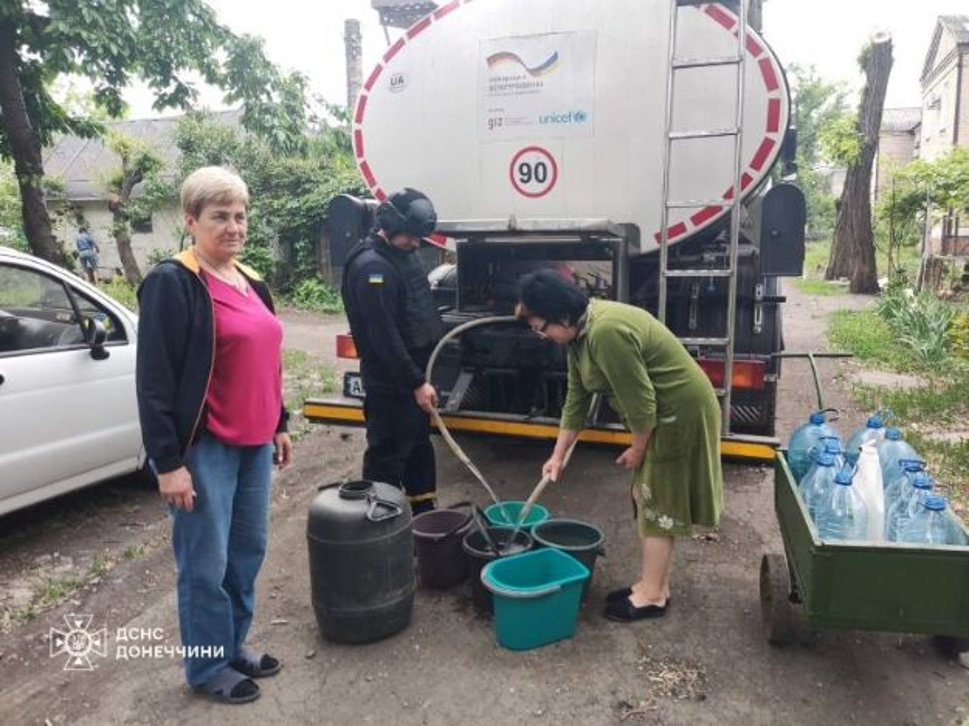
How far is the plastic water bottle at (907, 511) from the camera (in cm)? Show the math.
Opposite edges: (927, 474), (889, 540)
True size: about 26.7 cm
Apparent size = sqrt((927 - 889)^2 + (540 - 474)^2) = 76 px
Focal length: about 730 px
Depth = focal length * true size / apparent size = 730 * 26.7 / 76 = 256.5 cm
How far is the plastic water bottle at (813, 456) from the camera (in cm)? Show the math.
Opposite edges: (838, 437), (800, 484)
True size: about 23.2 cm
Apparent size = sqrt((838 - 800)^2 + (484 - 437)^2) = 60 px
Depth = focal length * true size / apparent size = 730 * 23.2 / 60 = 282.3 cm
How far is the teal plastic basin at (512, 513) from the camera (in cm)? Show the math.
Opposite edges: (483, 514), (550, 514)
True size: about 32.3 cm
Apparent size = 550 - 483 = 67 px
Depth = focal length * true size / apparent size = 730 * 32.3 / 67 = 351.9 cm
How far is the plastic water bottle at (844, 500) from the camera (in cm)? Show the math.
Opposite edges: (845, 468), (845, 541)
True size: about 25.4 cm
Apparent size = 541 - 468 = 73 px
Depth = focal length * true size / apparent size = 730 * 25.4 / 73 = 254.0 cm
